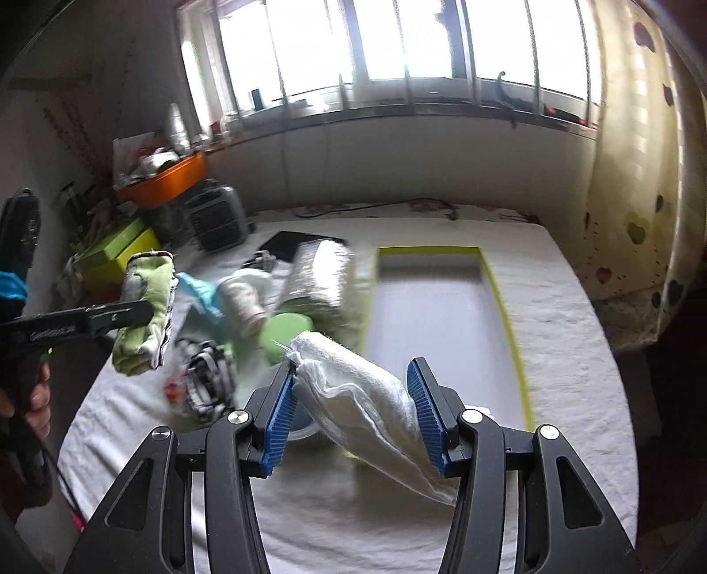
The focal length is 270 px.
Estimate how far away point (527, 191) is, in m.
0.473
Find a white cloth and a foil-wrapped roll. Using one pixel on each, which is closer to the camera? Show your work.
White cloth: at (332, 515), depth ≈ 16.9 cm
Foil-wrapped roll: at (317, 285), depth ≈ 28.6 cm
Compare the depths: 16.9 < 28.6
Closer to the camera: white cloth
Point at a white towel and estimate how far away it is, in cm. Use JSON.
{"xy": [362, 407], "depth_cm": 9.7}
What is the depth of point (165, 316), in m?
0.182
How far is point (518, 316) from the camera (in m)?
0.289
